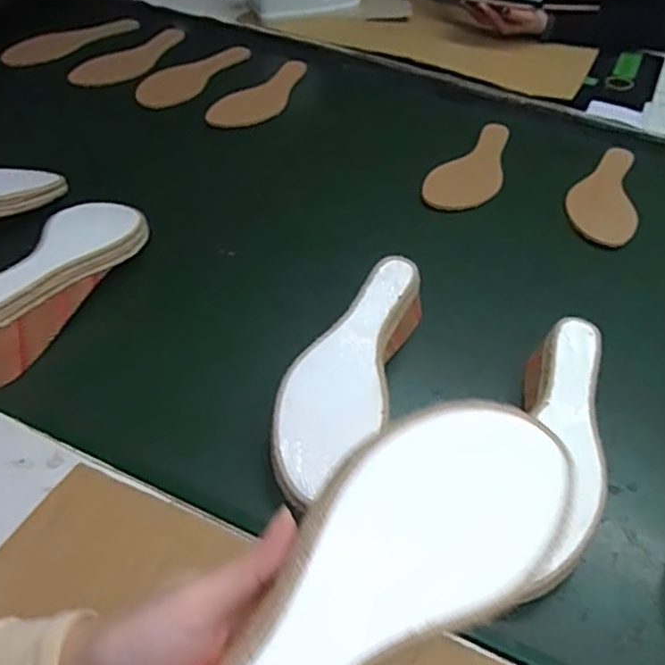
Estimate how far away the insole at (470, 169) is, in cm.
81.9
